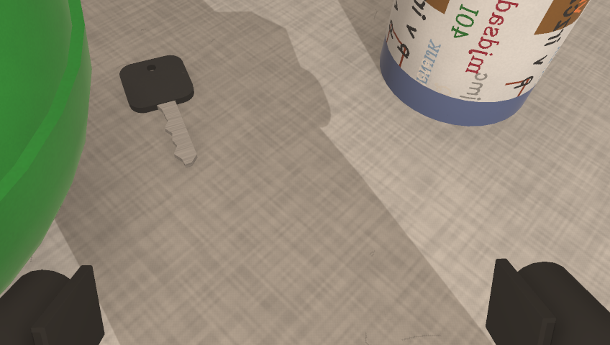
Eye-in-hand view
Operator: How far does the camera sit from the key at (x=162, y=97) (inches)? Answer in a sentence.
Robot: Along the camera's viewing axis, the key at (x=162, y=97) is 7.7 inches out.
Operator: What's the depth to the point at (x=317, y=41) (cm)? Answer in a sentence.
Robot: The point at (x=317, y=41) is at a depth of 22.6 centimeters.
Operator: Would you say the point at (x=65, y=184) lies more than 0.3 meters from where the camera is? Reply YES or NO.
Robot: NO
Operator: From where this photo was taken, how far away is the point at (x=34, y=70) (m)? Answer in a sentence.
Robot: The point at (x=34, y=70) lies at roughly 0.165 meters from the camera.
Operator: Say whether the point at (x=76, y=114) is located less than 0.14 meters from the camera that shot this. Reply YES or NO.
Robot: YES
